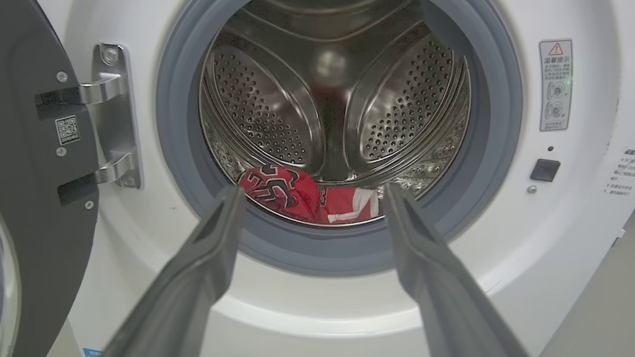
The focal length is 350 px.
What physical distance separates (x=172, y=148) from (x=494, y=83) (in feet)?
0.992

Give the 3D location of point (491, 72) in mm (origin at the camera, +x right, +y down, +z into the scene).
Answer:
(148, -90, 295)

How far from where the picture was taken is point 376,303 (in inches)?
16.95

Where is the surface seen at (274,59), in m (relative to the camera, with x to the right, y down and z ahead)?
(-0.083, -0.227, 0.669)

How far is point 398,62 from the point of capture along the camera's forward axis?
670mm

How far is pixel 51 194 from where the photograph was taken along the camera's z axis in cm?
27.0

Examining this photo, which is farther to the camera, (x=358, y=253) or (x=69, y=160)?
(x=358, y=253)

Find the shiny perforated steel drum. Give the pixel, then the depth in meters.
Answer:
[268,99], 0.715 meters

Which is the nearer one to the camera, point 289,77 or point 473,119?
point 473,119

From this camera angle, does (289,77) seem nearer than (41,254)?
No

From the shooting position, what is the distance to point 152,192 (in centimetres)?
36.8

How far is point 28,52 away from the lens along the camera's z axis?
22.8 centimetres

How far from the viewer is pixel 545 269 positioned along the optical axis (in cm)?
37.0

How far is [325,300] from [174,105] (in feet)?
0.928

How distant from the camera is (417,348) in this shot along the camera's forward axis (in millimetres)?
439

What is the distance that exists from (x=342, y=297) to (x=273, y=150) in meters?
0.420

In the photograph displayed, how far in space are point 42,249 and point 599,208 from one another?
498 mm

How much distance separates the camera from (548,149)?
0.327 metres
